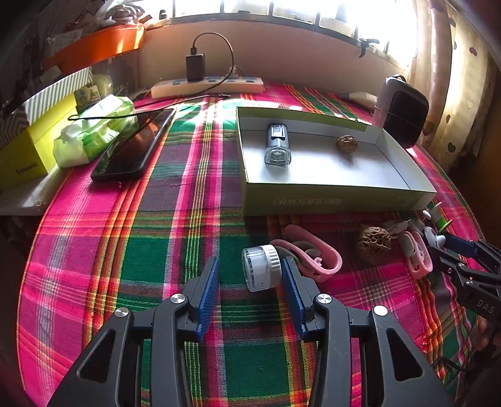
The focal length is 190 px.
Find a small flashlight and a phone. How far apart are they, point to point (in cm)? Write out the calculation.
Small flashlight: pixel (276, 143), depth ~ 18.5 cm
Phone: pixel (135, 147), depth ~ 19.3 cm
Offset across the image ~ 16.5 cm
Depth offset = 19.3 - 18.5 = 0.8 cm
Distance = sqrt(offset across the image**2 + depth offset**2) = sqrt(16.5**2 + 0.8**2) = 16.5 cm
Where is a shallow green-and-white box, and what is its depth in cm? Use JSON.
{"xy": [338, 197], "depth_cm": 14.3}
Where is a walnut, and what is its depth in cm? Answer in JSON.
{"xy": [347, 144], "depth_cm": 21.5}
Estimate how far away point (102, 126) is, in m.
0.188
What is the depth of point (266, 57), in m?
0.421
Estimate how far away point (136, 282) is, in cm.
11.2
